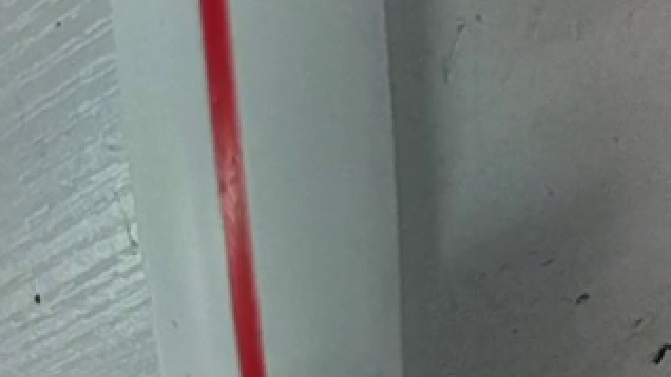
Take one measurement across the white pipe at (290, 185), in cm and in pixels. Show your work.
Real size ≈ 2.8 cm
Opposite edges: (135, 197), (394, 177)
Apparent size = sqrt((394 - 135)^2 + (197 - 177)^2) = 260 px
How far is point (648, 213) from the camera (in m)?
0.080
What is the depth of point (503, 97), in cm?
7.9
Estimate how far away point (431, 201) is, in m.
0.083
